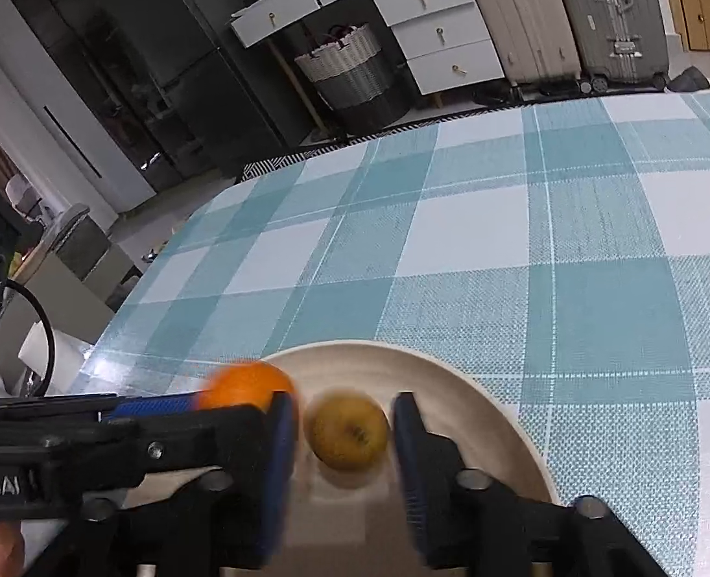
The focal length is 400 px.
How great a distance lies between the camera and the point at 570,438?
128mm

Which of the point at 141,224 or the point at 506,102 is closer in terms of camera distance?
the point at 506,102

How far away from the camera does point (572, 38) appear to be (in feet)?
4.032

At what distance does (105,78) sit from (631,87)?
10.541 ft

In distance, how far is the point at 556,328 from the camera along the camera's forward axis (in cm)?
16.3

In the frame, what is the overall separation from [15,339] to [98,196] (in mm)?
3020

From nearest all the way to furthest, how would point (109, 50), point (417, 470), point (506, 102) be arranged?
point (417, 470), point (506, 102), point (109, 50)

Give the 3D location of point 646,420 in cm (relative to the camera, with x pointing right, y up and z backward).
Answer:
(11.2, -4.8, -11.5)

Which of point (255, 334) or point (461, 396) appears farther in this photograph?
point (255, 334)

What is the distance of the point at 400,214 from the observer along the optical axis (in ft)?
0.904

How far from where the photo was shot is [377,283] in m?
0.236

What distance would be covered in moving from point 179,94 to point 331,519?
8.063ft

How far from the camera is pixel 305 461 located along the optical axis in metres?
0.164

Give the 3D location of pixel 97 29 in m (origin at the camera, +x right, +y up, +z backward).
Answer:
(-1.707, 1.790, -1.838)

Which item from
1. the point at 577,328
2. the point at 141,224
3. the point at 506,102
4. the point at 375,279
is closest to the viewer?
the point at 577,328

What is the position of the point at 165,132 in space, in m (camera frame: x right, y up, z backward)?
(-1.393, 1.179, -2.564)

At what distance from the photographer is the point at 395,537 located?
0.416 ft

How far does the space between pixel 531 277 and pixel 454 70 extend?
1697mm

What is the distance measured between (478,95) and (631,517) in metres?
1.881

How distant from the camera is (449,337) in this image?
0.187 meters

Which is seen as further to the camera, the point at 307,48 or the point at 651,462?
the point at 307,48

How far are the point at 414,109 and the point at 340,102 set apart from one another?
372mm

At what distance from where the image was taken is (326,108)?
2.062m
